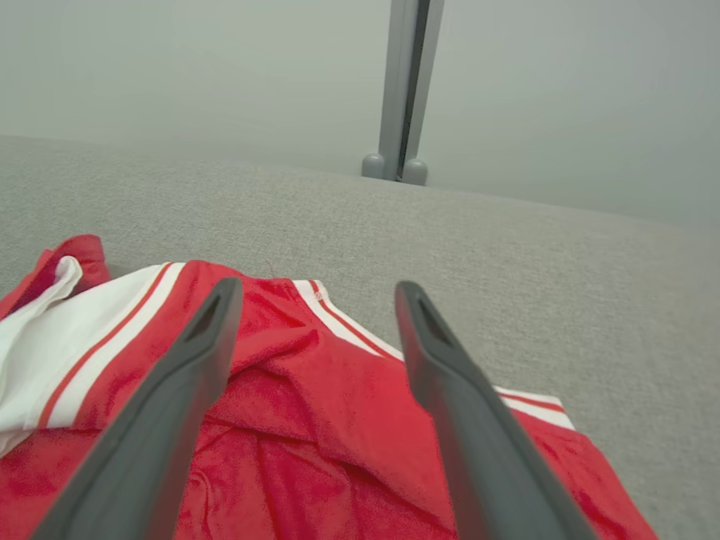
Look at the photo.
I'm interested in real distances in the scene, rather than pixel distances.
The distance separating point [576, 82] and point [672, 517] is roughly 20.0 inches.
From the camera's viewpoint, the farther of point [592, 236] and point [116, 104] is point [116, 104].
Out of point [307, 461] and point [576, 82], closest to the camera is point [307, 461].
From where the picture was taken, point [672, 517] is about 7.0 inches away.
